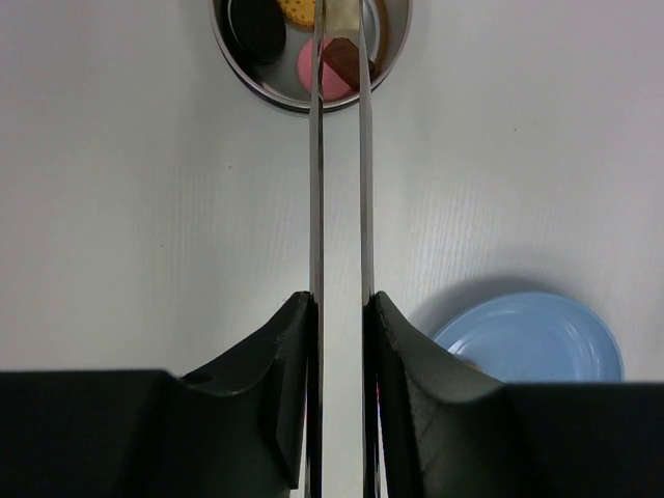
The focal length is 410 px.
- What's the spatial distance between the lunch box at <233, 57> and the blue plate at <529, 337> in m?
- Just about 0.326 m.
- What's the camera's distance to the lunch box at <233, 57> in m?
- The depth is 0.254 m.
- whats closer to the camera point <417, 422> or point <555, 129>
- Point <417, 422> sits closer.
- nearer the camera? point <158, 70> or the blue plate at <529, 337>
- Should be point <158, 70>.
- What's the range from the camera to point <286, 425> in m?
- I'd say 0.085 m.
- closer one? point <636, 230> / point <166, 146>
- I'd say point <166, 146>.
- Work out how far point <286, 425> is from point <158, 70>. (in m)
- roughly 0.291 m
